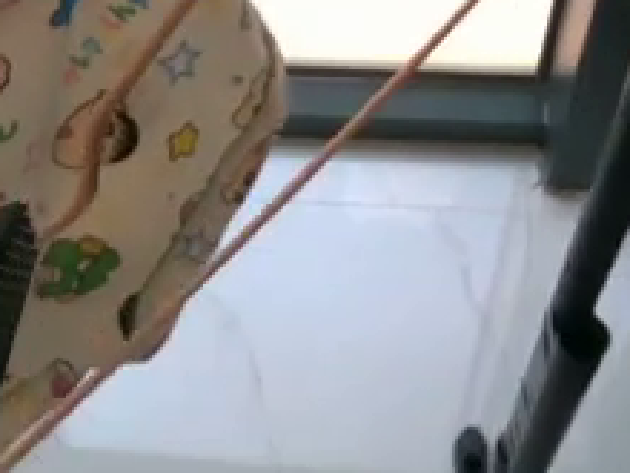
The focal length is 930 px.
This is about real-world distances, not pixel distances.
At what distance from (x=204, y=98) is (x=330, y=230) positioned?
89.8cm

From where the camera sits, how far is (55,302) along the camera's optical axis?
588 mm

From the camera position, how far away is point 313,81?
1.559m

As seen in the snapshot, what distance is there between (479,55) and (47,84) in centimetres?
113.9

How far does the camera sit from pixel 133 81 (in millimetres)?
512

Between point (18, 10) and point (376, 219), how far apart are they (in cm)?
105.7

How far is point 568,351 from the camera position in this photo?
52.1cm

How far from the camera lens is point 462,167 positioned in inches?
59.33

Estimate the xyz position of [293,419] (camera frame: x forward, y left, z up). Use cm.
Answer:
(134.3, 3.1, -26.7)

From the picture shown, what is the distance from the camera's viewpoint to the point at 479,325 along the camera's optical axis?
1390mm

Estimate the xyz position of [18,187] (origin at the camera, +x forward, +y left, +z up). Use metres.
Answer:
(0.504, 0.161, 0.026)

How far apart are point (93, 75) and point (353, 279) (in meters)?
0.934

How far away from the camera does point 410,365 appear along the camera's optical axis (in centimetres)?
137.0

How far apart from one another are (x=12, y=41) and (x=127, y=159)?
0.130 meters

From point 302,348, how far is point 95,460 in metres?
0.340

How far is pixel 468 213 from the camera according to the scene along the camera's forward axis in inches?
57.85

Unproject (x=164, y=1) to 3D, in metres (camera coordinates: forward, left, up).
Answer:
(0.511, 0.083, 0.129)

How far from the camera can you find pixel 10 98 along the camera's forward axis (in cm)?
46.2
